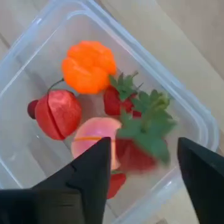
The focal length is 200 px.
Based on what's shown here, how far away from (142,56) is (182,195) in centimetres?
14.7

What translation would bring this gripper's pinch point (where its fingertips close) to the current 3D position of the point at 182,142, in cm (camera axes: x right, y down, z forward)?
(1.4, -0.3, -1.1)

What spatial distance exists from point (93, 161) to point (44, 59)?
0.660 feet

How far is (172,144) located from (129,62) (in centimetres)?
9.8

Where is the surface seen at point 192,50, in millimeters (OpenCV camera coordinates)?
(82, -63, 199)

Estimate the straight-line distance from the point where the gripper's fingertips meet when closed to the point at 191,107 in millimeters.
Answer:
54

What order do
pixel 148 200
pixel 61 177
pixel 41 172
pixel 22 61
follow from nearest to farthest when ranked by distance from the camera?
pixel 61 177
pixel 148 200
pixel 22 61
pixel 41 172

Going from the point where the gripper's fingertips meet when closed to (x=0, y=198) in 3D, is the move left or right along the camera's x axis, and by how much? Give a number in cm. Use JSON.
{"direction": "left", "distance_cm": 3.9}

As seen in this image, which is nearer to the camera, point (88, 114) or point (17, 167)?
point (88, 114)

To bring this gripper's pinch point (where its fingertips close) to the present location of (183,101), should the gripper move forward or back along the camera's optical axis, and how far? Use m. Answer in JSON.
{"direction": "forward", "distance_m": 0.036}

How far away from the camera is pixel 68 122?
0.647 feet

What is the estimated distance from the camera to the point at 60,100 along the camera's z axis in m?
0.196

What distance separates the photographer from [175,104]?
0.669ft

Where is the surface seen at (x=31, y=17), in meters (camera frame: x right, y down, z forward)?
(-0.096, -0.113, 0.251)

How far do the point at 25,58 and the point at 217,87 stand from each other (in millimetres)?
183

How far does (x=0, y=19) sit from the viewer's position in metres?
0.263

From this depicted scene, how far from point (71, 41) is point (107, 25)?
9.1 cm

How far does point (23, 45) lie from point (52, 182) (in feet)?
0.480

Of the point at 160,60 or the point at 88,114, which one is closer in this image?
the point at 160,60

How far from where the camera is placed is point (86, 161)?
7.7cm

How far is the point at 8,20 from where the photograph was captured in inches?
10.23

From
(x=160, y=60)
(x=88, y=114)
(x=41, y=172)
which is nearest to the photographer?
(x=160, y=60)

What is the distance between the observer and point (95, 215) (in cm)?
7.3

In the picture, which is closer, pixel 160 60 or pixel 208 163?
pixel 208 163

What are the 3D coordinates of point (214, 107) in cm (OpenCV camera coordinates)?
(10.2, -0.5, 19.4)

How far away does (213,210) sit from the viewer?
0.069 m

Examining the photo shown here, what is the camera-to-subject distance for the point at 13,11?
0.258m
